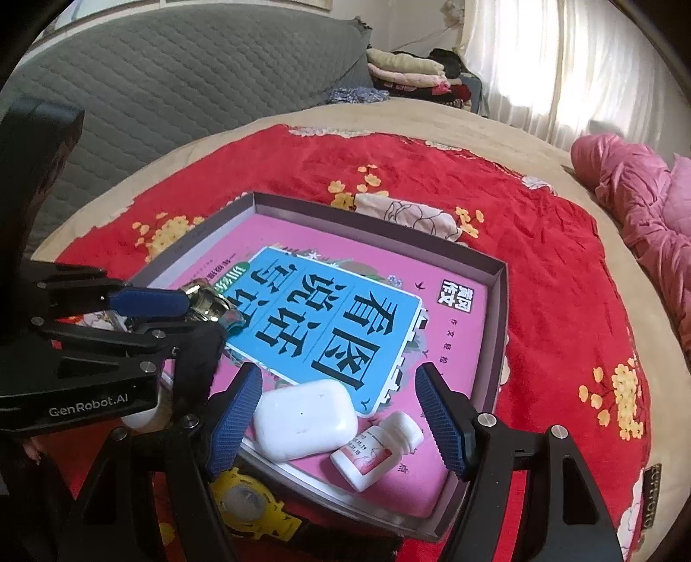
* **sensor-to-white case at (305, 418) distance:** 13.3 centimeters
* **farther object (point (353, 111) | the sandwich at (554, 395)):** not visible
